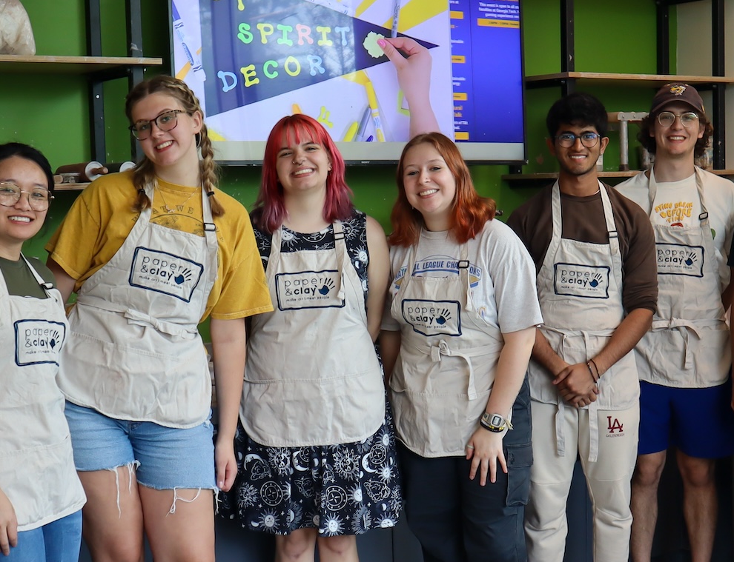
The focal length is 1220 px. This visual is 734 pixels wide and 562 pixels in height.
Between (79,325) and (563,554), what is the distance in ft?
5.52

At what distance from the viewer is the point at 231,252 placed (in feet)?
9.84

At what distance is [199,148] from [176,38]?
42.8 inches

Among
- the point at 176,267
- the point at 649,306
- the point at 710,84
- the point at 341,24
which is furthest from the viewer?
the point at 710,84

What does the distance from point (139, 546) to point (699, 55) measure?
350 centimetres

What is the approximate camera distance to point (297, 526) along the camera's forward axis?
3160 millimetres

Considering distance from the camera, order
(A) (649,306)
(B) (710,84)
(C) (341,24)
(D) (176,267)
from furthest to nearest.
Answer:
(B) (710,84) > (C) (341,24) > (A) (649,306) > (D) (176,267)

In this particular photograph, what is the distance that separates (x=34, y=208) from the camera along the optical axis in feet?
8.37

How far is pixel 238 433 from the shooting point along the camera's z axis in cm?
320

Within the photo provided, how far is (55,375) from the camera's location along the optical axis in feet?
8.51

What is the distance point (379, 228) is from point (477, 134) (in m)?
1.47

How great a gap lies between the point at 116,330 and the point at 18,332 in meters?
0.39

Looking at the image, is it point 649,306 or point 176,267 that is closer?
point 176,267

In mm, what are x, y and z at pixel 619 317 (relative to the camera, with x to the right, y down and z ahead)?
(729, 107, 3550)

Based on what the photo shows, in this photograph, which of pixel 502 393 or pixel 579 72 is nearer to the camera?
pixel 502 393

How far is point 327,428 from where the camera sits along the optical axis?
3.12m

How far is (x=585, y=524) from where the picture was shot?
13.4ft

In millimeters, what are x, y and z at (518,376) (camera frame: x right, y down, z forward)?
(392, 248, 3166)

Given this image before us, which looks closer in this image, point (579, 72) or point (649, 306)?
point (649, 306)

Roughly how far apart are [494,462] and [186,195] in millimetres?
1028

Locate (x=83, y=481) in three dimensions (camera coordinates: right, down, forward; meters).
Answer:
(-0.67, 0.47, 2.84)

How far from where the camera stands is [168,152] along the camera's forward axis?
9.46ft

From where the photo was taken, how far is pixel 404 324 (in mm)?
3268
